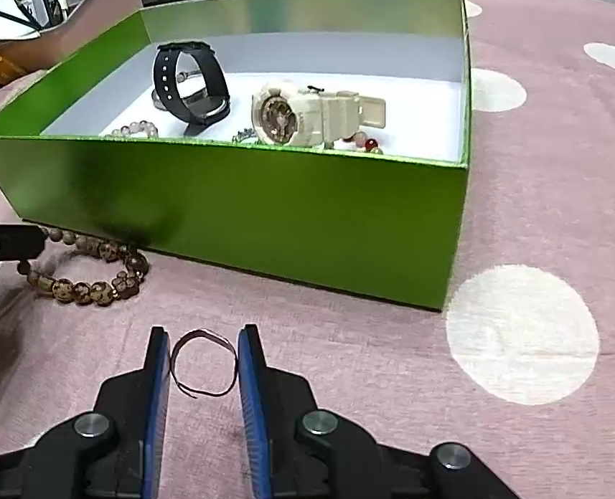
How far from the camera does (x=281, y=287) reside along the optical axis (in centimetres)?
20.1

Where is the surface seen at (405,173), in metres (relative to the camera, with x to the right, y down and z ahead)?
(0.031, -0.023, 0.136)

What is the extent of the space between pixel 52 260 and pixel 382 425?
201mm

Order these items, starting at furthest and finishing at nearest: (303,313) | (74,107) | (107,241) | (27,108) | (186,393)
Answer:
(74,107) > (27,108) > (107,241) > (303,313) > (186,393)

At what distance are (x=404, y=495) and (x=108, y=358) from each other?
0.154 metres

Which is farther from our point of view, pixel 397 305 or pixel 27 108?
pixel 27 108

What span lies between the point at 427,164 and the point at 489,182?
12.2 centimetres

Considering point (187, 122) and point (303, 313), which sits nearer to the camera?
point (303, 313)

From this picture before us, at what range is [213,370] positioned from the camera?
17.5cm

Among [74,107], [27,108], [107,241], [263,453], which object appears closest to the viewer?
[263,453]

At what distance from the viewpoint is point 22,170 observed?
210mm

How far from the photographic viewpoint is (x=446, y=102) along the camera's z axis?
287mm

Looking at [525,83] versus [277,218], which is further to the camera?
[525,83]

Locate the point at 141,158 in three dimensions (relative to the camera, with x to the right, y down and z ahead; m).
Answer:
(-0.068, -0.038, 0.170)

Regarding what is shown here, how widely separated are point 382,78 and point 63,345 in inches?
11.14

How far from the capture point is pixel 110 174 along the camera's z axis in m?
0.186

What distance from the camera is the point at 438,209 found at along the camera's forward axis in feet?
0.467

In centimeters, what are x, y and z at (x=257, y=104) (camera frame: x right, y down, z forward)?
(-2.6, -8.2, 24.0)

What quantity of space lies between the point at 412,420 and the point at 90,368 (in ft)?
0.457

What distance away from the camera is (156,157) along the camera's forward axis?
0.167 m

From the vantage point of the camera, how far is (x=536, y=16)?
39.1 centimetres

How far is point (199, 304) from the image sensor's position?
19.9 centimetres

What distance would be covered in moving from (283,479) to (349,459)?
12mm
